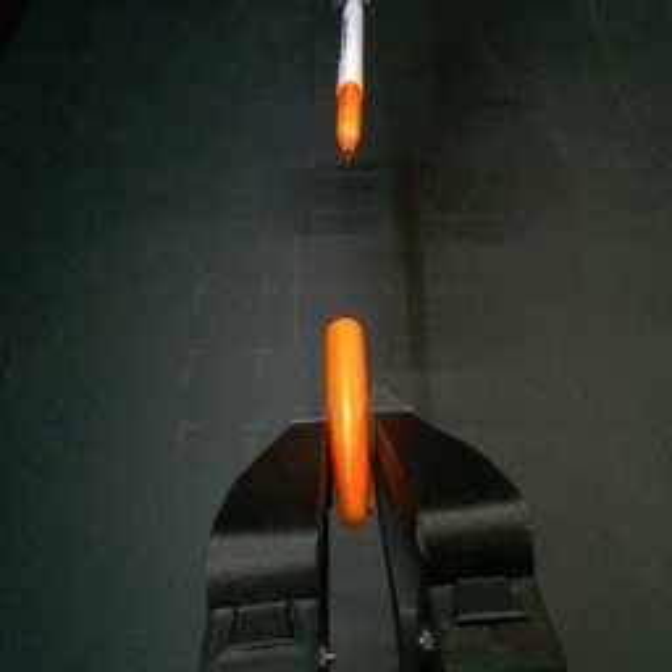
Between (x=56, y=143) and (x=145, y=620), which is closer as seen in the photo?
(x=145, y=620)

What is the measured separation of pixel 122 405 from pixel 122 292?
57mm

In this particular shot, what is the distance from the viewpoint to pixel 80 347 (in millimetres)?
247

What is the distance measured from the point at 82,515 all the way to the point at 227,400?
0.285 ft

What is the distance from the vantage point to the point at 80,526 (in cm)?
21.3

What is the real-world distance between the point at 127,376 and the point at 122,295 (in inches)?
1.68

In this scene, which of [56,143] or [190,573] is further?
[56,143]

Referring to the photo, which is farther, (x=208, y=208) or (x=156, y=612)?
(x=208, y=208)

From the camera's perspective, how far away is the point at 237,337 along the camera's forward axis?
24.1cm

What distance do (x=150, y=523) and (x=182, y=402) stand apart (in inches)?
1.96

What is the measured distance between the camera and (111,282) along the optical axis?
259 mm

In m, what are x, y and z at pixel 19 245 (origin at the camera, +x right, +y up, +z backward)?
(-0.213, 0.048, -0.274)

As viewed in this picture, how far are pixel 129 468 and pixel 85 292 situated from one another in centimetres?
9.6

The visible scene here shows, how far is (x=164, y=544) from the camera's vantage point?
207 mm

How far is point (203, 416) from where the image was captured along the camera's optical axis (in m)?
0.227

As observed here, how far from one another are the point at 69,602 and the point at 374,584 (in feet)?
0.496

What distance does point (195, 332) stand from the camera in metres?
0.244

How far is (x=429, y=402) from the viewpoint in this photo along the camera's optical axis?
22.0 centimetres

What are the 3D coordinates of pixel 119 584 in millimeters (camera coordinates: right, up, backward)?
(-108, -91, -203)

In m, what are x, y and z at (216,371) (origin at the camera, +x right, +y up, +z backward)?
(-0.068, -0.013, -0.235)

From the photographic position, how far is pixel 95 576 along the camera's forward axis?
205 millimetres
